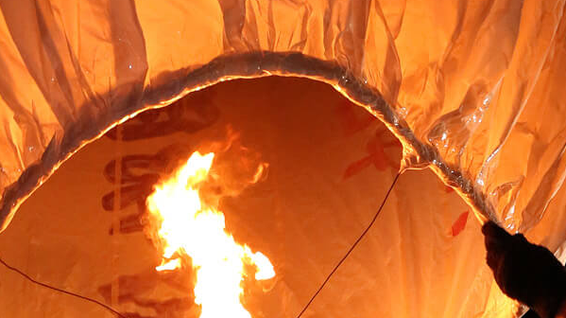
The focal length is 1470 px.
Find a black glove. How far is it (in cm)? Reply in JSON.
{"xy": [528, 273], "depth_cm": 200.4}
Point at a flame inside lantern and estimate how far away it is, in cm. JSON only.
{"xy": [212, 271], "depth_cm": 259.9}
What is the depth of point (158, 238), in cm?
282.2
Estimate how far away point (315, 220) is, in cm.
286.6
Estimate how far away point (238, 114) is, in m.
2.929
